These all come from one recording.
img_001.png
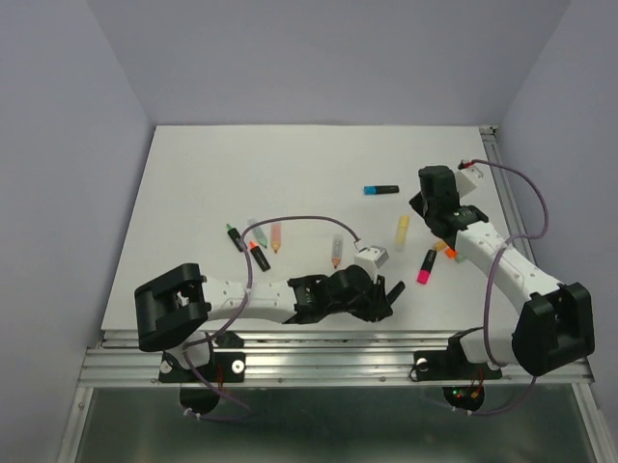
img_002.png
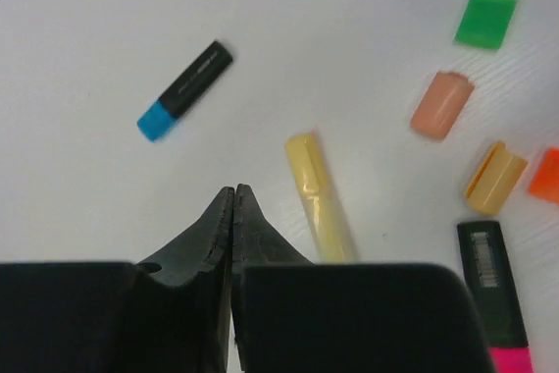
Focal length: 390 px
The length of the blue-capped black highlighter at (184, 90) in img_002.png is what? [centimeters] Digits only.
10.5
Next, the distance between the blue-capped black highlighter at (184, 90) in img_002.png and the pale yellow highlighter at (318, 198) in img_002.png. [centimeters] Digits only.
14.2
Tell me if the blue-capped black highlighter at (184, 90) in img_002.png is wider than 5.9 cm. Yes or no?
no
